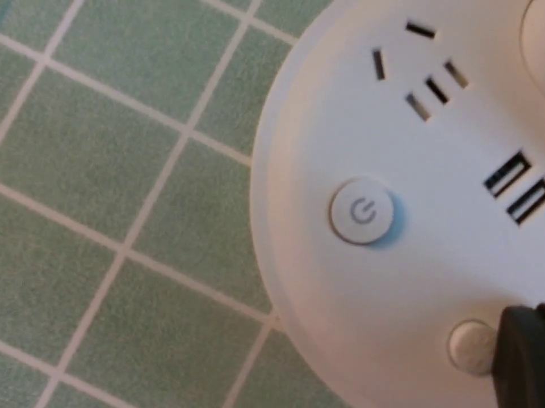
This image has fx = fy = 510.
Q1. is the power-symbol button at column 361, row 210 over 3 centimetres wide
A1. no

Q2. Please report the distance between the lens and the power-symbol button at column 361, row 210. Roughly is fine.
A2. I'd say 12 centimetres.

